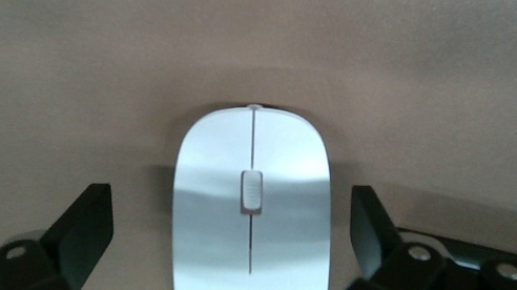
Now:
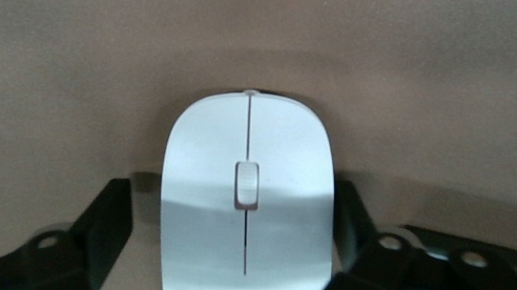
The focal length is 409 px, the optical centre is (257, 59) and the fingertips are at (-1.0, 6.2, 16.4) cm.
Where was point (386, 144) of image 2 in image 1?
[378, 153]
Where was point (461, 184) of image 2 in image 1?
[448, 189]
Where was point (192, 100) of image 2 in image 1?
[201, 114]
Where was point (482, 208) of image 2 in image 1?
[468, 212]
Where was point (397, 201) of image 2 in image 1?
[390, 205]
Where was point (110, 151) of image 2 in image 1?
[125, 161]
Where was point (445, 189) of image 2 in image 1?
[433, 194]
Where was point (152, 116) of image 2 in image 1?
[164, 128]
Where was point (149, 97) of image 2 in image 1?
[161, 111]
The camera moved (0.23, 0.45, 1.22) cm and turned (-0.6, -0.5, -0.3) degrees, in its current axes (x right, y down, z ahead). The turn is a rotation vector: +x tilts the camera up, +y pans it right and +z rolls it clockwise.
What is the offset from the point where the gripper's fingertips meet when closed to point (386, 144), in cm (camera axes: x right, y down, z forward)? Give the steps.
In image 1: (378, 153)
Lens distortion: small
With the camera's turn undone = (378, 153) rotated by (0.6, 0.5, 0.3) degrees = (381, 149)
Disparity in x = 381 − 386 = -5 px, too small to triangulate
Depth ≈ 14.4 cm
Right of the camera = (x − centre x) × depth ÷ focal length = (386 − 257) × 14.4 ÷ 409 = 4.5 cm
Down from the camera = (y − centre y) × depth ÷ focal length = (144 − 59) × 14.4 ÷ 409 = 3.0 cm
Offset = (right, down, depth) − fingertips = (4.5, 3.0, 14.4) − (-1.0, 6.2, 16.4) = (5.5, -3.2, -2.0) cm
Between the fingers? no
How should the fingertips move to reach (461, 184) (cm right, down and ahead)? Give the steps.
In image 1: (448, 189)
Lens distortion: small
With the camera's turn undone = (448, 189) rotated by (0.6, 0.5, 0.3) degrees = (451, 186)
Disparity in x = 451 − 461 = -10 px
Pixels from centre = 451 − 257 = 194 px
Depth = (focal length × move right − pixels from centre × move ahead) ÷ disparity = (409 × 0.23 − 194 × 1.22) ÷ (-10) = (94.07 − 236.68) ÷ (-10) = -142.61 ÷ (-10) = 14.3 cm
Right of the camera = (x − centre x) × depth ÷ focal length = (461 − 257) × 14.3 ÷ 409 = 7.1 cm
Down from the camera = (y − centre y) × depth ÷ focal length = (184 − 59) × 14.3 ÷ 409 = 4.4 cm
Offset = (right, down, depth) − fingertips = (7.1, 4.4, 14.3) − (-1.0, 6.2, 16.4) = (8.1, -1.8, -2.1) cm
Between the fingers? no
